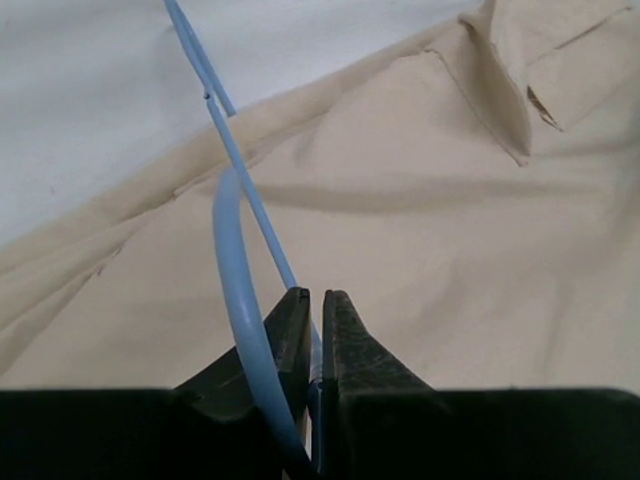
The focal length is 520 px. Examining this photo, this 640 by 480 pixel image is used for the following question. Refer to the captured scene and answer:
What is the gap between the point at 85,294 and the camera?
24.5cm

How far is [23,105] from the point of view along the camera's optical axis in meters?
0.291

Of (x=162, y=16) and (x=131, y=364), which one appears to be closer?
(x=131, y=364)

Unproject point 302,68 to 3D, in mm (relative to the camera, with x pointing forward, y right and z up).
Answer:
(294, -9, 96)

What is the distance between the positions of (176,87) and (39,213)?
0.100 meters

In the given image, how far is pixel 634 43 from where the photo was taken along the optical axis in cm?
29.1

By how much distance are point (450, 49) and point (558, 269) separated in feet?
0.400

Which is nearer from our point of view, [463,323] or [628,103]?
[463,323]

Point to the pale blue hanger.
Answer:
[218,236]

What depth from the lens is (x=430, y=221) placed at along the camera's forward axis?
254 millimetres

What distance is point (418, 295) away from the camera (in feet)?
0.808

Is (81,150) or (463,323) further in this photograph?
(81,150)

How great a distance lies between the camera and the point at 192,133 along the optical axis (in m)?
0.288

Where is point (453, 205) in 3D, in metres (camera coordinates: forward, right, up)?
(0.255, 0.066, 0.017)

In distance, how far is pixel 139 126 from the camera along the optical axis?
0.289m

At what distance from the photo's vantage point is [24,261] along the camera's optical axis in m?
0.273

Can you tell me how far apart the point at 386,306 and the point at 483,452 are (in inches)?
8.42

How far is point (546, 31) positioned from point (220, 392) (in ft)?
0.916
